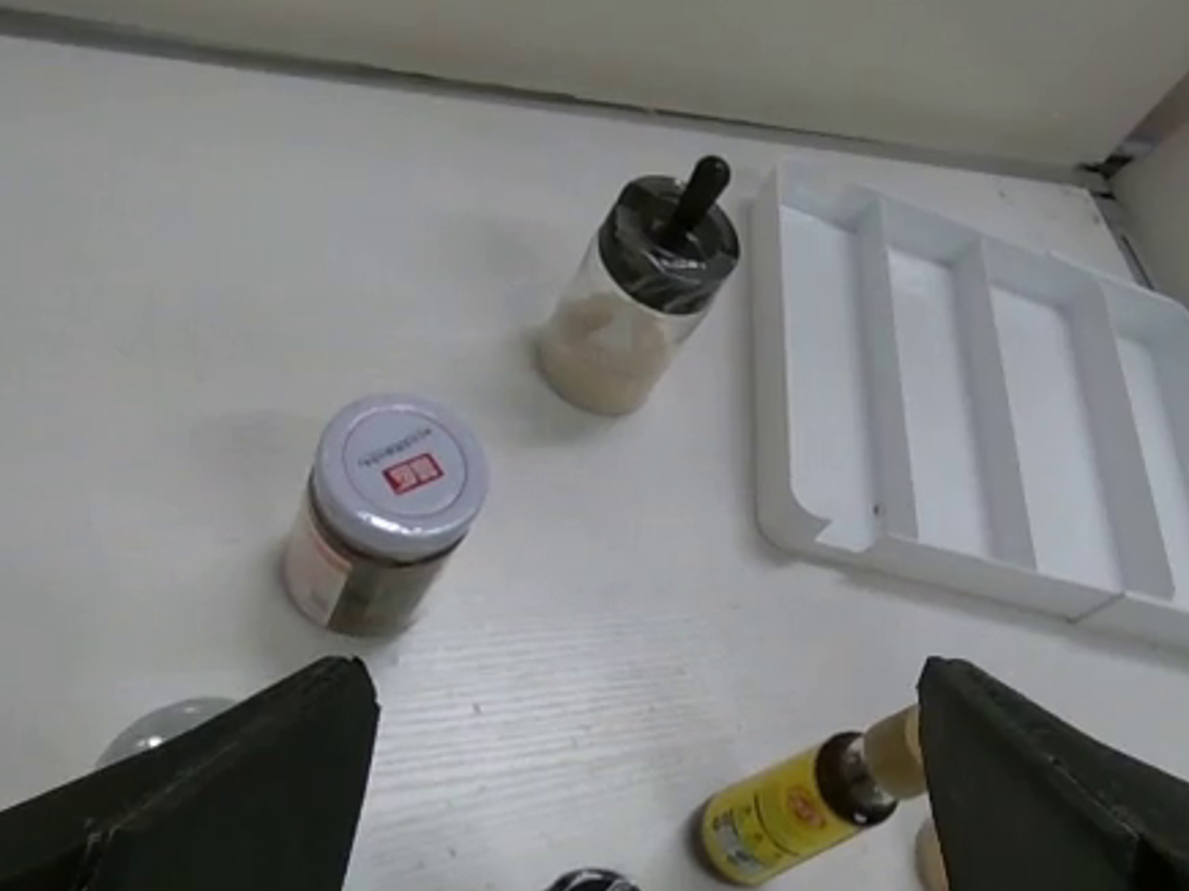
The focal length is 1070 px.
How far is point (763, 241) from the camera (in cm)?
65.0
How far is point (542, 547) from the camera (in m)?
0.500
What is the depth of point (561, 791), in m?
0.451
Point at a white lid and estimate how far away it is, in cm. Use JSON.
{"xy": [400, 476], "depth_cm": 37.7}
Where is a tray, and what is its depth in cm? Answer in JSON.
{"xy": [990, 422], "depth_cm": 66.7}
